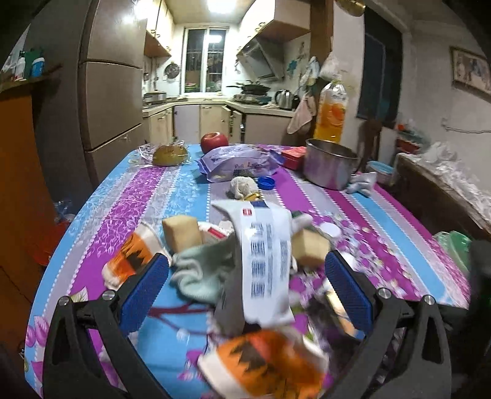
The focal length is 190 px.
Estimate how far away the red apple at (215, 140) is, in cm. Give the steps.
Physical size ~ 7.5 cm
Edges: (200, 146), (226, 136)
Size in pixels = sqrt((226 - 200)**2 + (146 - 136)**2) = 28 px
Distance from the camera = focal length * physical size / size in pixels = 190 * 7.5 / 28 = 50.9 cm
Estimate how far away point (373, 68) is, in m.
1.155
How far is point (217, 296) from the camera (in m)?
0.168
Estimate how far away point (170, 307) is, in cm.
16.5
